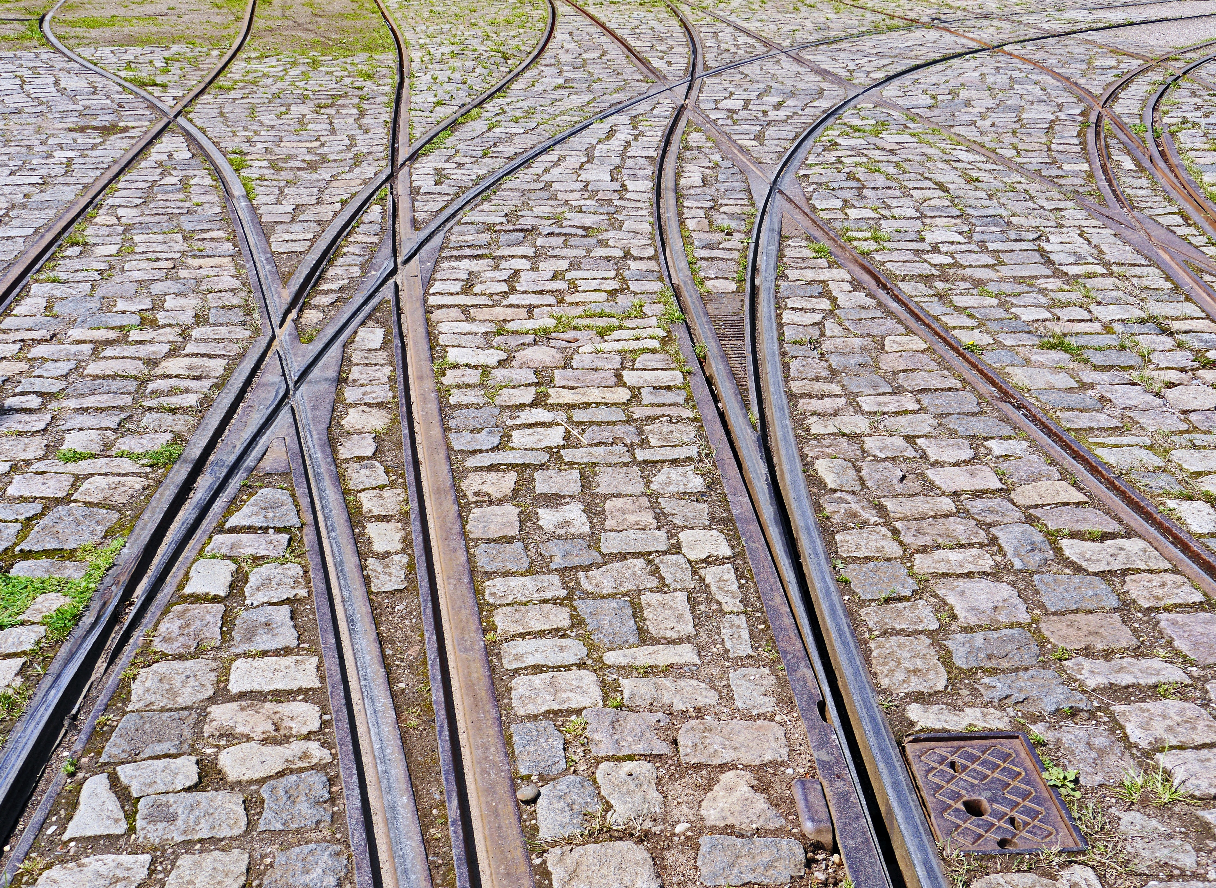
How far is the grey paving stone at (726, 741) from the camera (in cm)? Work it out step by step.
Edges: (678, 741), (786, 741)
Physical size ≈ 29.8 cm
Size in the image = 786 - 678 = 108 px
Focal length ≈ 930 px
Depth = focal length * physical size / size in the image = 930 * 29.8 / 108 = 256.6 cm
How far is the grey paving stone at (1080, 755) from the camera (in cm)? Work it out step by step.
Edges: (1032, 726), (1136, 767)
Physical size ≈ 30.4 cm
Size in the image = sqrt((1136 - 1032)^2 + (767 - 726)^2) = 112 px
Depth = focal length * physical size / size in the image = 930 * 30.4 / 112 = 252.4 cm
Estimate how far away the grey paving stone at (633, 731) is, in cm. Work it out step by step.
Edges: (587, 721), (668, 719)
Physical size ≈ 22.7 cm
Size in the image = sqrt((668 - 587)^2 + (721 - 719)^2) = 81 px
Depth = focal length * physical size / size in the image = 930 * 22.7 / 81 = 260.6 cm
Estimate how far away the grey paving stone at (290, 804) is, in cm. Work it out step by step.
Edges: (262, 796), (329, 796)
Physical size ≈ 17.1 cm
Size in the image = 329 - 262 = 67 px
Depth = focal length * physical size / size in the image = 930 * 17.1 / 67 = 237.4 cm
